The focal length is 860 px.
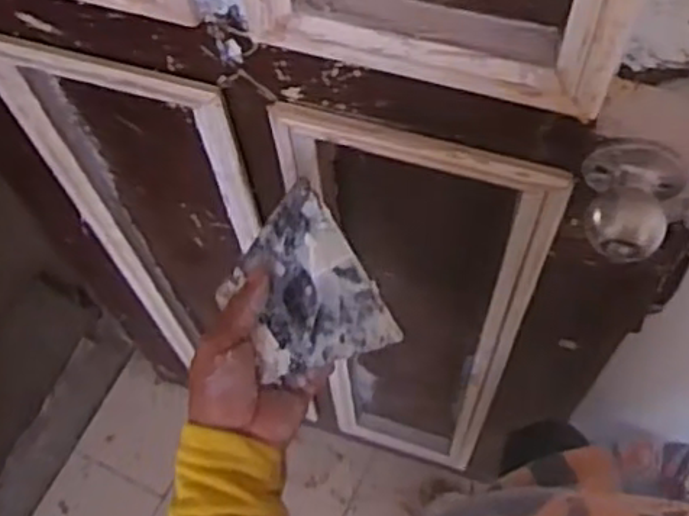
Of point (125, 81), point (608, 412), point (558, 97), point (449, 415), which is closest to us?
point (558, 97)

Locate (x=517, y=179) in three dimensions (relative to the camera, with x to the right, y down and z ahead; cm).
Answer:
(12.4, -5.7, 61.4)

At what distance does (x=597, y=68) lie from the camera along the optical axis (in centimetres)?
48.1

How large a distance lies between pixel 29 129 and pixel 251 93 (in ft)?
0.888

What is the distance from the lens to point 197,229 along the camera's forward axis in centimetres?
99.9

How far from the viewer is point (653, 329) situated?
1.061 metres

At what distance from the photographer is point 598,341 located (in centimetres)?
89.3

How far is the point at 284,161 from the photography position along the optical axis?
68.9 cm

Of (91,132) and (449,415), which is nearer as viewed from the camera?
(91,132)

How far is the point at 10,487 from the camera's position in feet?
5.447

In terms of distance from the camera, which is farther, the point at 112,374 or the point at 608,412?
the point at 112,374

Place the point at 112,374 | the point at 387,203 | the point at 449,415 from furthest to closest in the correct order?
the point at 112,374 > the point at 449,415 > the point at 387,203

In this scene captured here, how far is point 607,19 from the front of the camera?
44.6 cm

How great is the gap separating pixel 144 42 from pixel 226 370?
25.6cm

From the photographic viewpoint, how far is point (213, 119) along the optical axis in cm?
68.5

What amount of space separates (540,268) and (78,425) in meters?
1.245

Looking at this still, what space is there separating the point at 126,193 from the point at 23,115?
0.205m

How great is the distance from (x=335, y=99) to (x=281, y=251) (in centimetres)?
12.1

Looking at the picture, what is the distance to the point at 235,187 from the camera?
2.585 feet

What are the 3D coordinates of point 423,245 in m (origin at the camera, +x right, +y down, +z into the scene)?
(0.085, -0.013, 0.923)

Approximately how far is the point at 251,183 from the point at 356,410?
0.782m

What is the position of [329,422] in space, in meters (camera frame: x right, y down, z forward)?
(-0.028, 0.301, 1.581)

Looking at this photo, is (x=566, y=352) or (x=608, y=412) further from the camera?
(x=608, y=412)
